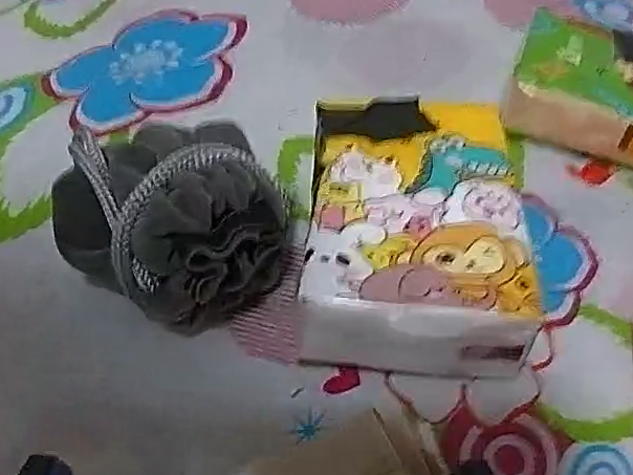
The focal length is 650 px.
When shrinking the frame from the left edge only, which survives the crop longest, the yellow cartoon tissue pack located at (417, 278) or the grey drawstring pouch?
The yellow cartoon tissue pack
Which side of centre, left or right, is the only one the grey drawstring pouch is absent from?
Right
In a list sorted by decreasing x-coordinate, would an object exactly at the image centre come before or after the yellow cartoon tissue pack?
After
